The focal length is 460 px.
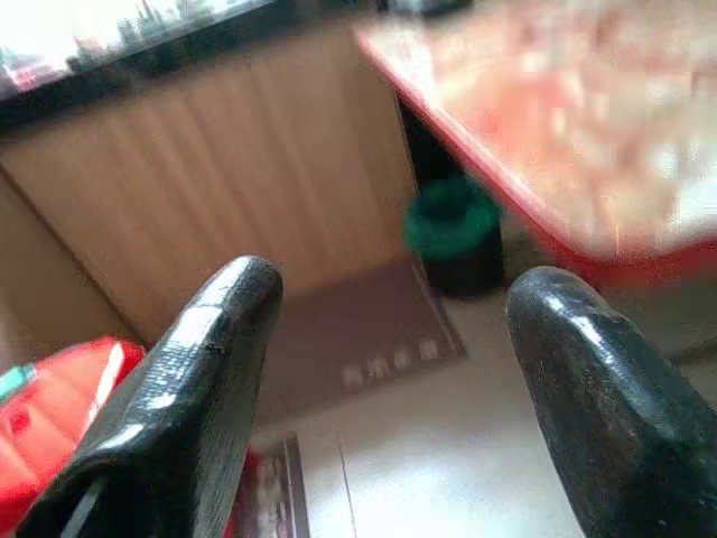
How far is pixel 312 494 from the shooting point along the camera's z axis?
88.2 centimetres

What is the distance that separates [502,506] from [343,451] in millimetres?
316

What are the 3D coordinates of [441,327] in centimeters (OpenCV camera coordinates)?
(19.6, 14.5, 110.7)

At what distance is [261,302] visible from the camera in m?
0.09

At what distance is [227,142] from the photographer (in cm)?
110.3

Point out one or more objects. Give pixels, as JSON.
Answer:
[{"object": "green bin", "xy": [454, 231]}]

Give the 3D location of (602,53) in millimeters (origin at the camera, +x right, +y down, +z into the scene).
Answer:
(176, -157, 332)

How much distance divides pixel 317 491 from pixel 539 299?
912 mm

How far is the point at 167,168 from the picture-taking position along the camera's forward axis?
1113 mm

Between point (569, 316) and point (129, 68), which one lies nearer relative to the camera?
point (569, 316)

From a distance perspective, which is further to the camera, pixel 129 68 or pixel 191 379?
pixel 129 68

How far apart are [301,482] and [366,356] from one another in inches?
12.45

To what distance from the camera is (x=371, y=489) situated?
85.7cm

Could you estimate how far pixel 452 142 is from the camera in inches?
11.71

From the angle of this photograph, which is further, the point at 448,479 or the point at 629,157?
the point at 448,479

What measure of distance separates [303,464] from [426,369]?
0.33 metres

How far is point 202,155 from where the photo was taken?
1108 mm

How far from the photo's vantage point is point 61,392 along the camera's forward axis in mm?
661
